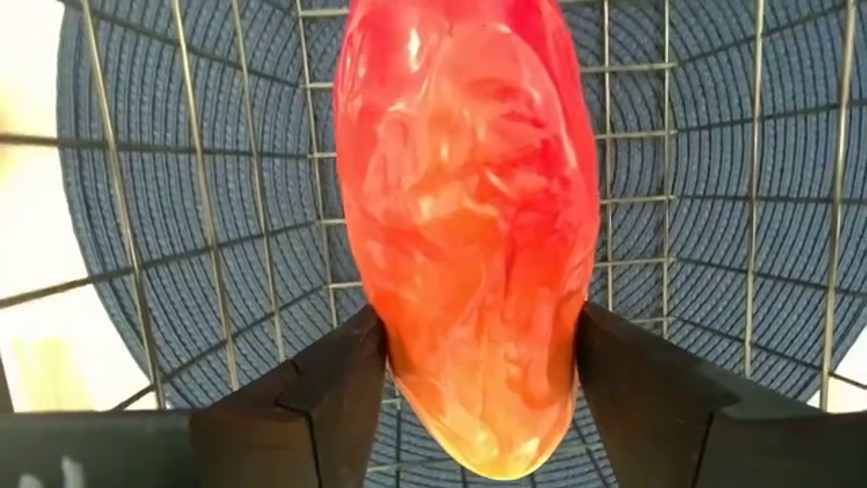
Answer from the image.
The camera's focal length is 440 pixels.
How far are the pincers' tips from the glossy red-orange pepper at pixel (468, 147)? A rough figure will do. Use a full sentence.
The straight-line distance between the gripper tips and the glossy red-orange pepper at pixel (468, 147) is 5 centimeters.
